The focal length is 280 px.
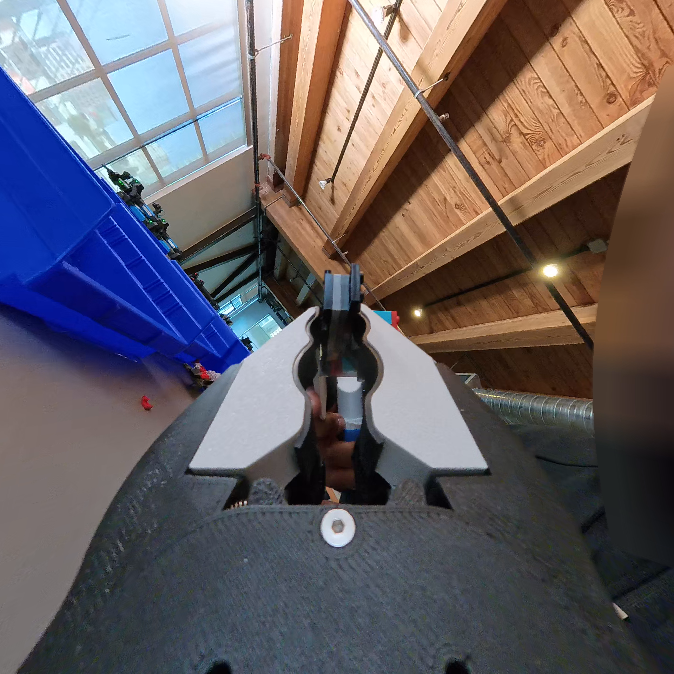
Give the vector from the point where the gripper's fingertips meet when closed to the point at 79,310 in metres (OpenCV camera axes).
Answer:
(-0.204, -0.005, 0.072)

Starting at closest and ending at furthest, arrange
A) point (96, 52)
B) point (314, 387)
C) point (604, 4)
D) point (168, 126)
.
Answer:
point (314, 387) → point (604, 4) → point (96, 52) → point (168, 126)

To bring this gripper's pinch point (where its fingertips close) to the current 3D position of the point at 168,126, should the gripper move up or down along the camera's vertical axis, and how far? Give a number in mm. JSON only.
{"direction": "up", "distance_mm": 2357}

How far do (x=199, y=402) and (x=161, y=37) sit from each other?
3844 mm

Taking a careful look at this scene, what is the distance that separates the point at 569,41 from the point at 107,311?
2724 mm

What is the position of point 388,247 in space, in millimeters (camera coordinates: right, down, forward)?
(780, -1346, 4260)

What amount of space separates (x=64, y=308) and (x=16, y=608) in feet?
0.651

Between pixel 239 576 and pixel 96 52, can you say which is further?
pixel 96 52

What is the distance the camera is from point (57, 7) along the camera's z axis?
194.0 cm

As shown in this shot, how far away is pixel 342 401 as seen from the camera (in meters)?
0.269

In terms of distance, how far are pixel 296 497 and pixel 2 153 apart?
1.100 ft

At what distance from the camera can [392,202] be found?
3.644 metres

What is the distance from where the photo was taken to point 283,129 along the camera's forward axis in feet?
13.365

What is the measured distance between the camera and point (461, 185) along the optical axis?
2.756 metres

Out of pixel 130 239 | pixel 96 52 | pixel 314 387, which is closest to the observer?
pixel 314 387

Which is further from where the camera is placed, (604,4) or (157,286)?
(604,4)

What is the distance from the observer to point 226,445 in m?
0.069

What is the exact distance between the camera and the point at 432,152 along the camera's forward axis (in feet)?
9.117

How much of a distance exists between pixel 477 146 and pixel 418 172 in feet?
2.387

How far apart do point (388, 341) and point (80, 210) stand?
23.5 centimetres

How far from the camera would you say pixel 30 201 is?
0.654 ft

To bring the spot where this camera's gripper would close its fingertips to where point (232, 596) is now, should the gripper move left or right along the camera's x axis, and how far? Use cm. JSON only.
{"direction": "left", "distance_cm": 1.6}

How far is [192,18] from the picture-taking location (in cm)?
248.8

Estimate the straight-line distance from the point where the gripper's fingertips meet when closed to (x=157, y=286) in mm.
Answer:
353

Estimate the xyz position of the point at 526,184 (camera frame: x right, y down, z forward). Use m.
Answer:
(1.395, -1.128, 2.086)

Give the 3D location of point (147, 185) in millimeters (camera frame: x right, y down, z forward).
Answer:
(-2455, -1968, 3665)

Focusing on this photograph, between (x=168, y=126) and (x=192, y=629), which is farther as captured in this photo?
(x=168, y=126)
